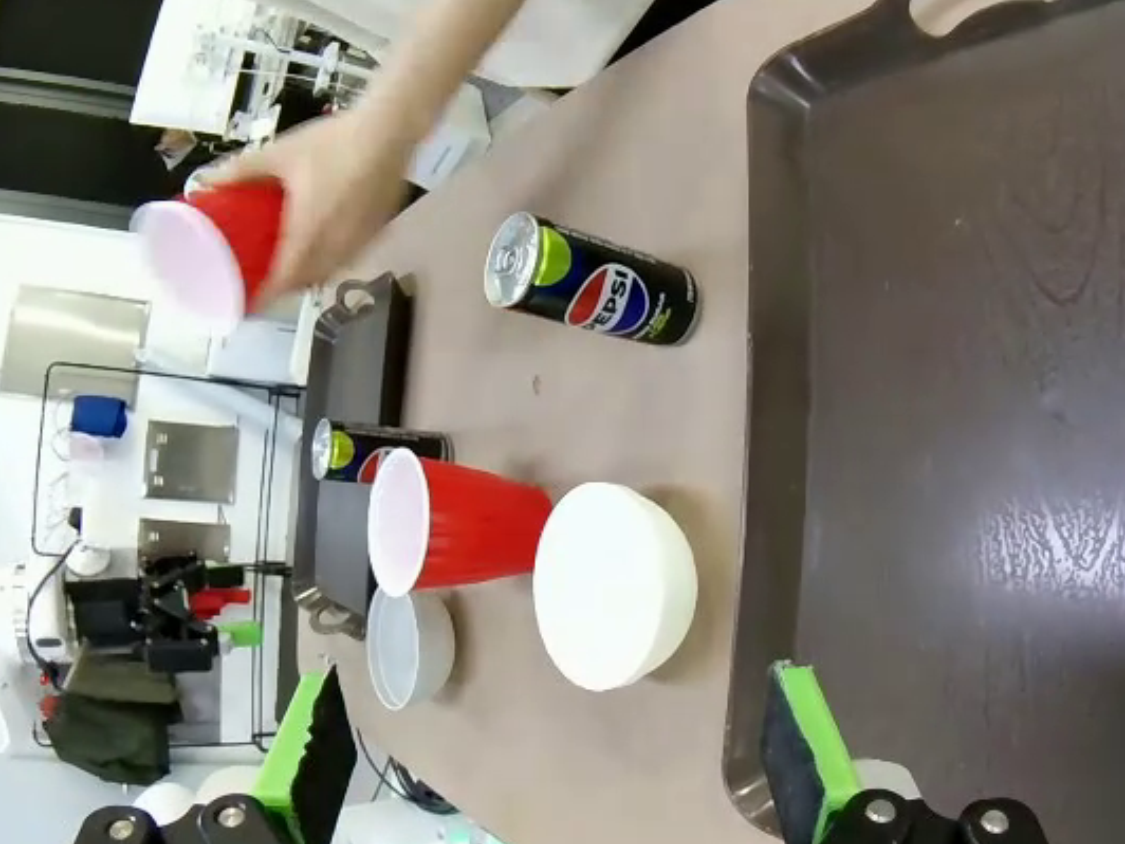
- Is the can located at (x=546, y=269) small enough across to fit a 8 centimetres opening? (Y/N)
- Y.
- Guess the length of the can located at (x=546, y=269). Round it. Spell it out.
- Twelve centimetres.
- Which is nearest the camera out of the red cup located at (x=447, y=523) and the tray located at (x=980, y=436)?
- The tray.
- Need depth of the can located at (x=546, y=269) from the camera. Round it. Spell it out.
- Thirty-seven centimetres.
